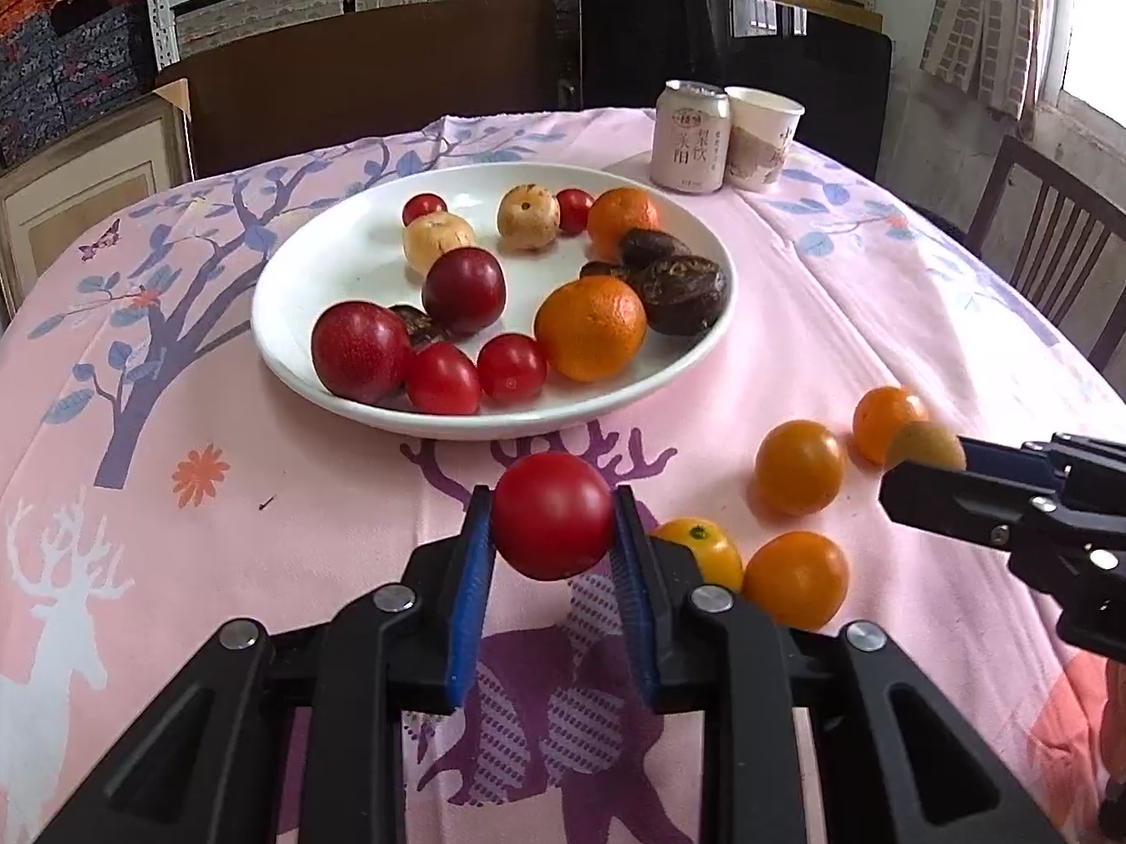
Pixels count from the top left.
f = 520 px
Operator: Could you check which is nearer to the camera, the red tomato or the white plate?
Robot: the red tomato
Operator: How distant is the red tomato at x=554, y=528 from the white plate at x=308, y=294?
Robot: 222 millimeters
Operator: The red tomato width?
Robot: 27 millimeters
